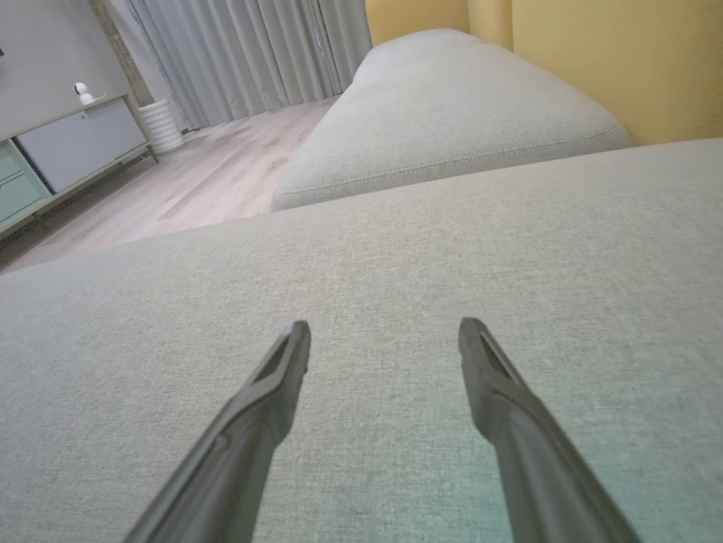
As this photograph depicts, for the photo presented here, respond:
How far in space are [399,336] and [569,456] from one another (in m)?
0.133

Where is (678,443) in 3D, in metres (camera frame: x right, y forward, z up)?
(0.113, 0.120, -0.061)

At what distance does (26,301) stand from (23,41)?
118.26 inches

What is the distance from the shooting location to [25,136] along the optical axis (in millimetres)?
1945

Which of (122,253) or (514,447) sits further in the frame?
(122,253)

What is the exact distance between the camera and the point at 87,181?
2279mm

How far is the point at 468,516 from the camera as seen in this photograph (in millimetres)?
120

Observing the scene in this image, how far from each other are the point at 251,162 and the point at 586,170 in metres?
2.120

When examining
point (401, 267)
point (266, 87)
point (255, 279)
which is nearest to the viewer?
point (401, 267)

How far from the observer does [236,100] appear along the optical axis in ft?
11.901

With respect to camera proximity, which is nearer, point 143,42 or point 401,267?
point 401,267

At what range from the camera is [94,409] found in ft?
0.682

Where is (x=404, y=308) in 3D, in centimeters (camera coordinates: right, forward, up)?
(2.4, 20.9, -2.1)

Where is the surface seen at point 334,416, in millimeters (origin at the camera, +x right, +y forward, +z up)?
(-12, 164, -65)

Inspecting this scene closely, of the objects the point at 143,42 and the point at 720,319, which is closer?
the point at 720,319

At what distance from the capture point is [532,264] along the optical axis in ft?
0.702

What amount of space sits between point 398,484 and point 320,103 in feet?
11.619

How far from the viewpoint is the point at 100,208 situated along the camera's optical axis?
7.304 feet

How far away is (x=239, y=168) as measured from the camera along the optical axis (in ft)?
7.081

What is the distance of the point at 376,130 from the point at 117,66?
3314 millimetres

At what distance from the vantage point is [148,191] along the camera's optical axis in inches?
88.41

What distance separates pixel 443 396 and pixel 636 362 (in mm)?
83

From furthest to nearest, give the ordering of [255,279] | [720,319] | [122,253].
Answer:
[122,253], [255,279], [720,319]
